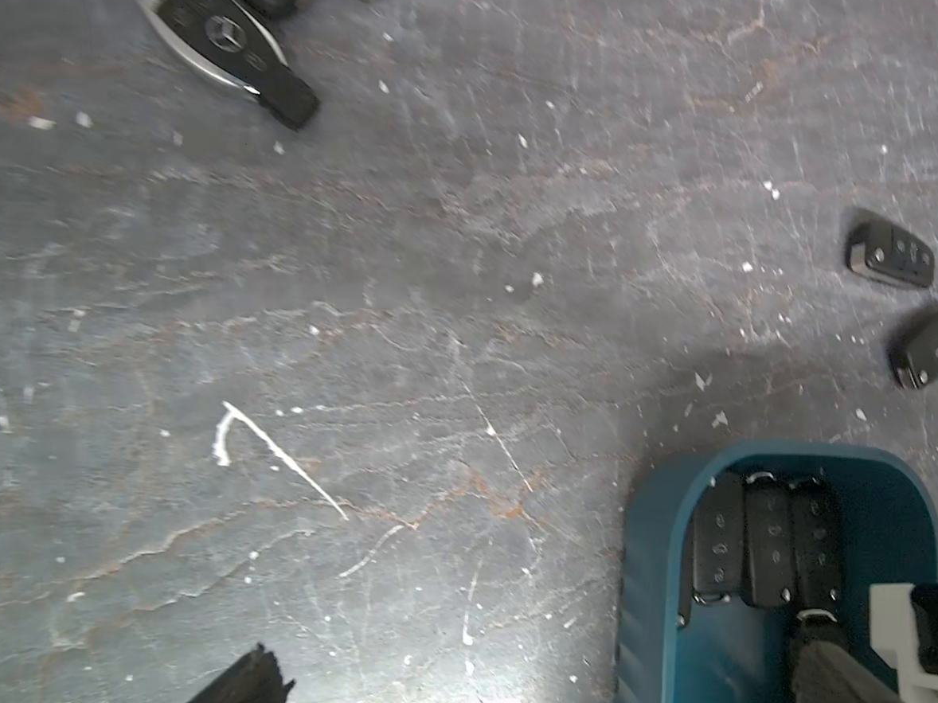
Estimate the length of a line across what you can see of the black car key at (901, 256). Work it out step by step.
Physical size ~ 6.3 cm
Edges: (848, 240), (934, 267)
Size in pixels = sqrt((934 - 848)**2 + (267 - 240)**2) = 90 px
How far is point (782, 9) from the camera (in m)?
0.351
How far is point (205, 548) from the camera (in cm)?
22.5
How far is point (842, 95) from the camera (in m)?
0.364
